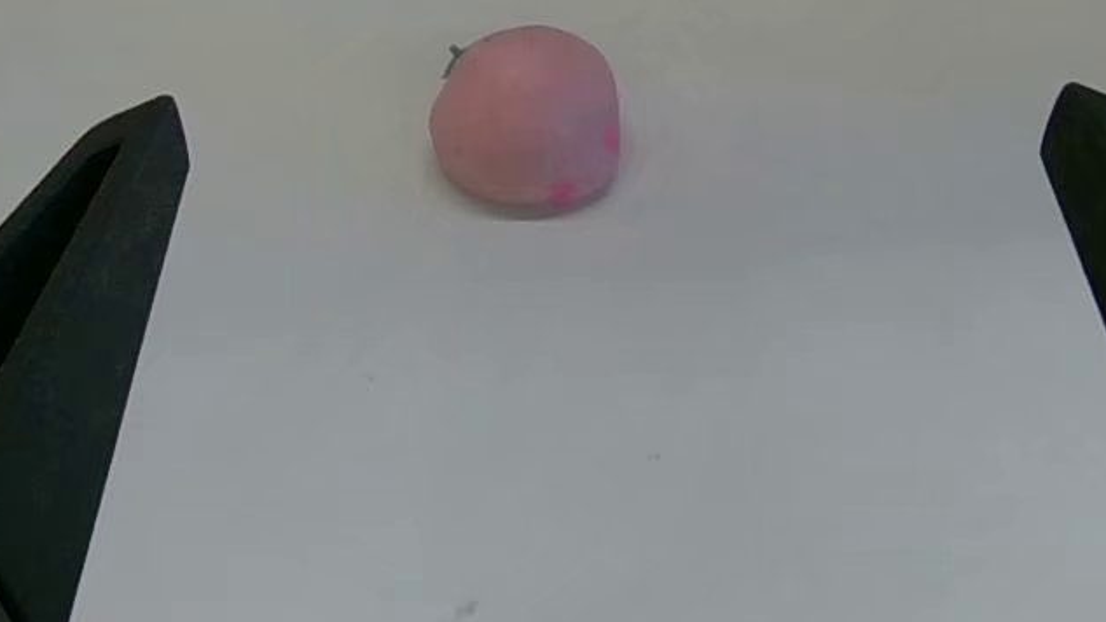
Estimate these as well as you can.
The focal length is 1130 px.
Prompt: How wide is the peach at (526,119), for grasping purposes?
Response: Approx. 6.1 centimetres.

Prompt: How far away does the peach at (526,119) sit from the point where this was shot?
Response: Approx. 34.0 centimetres.

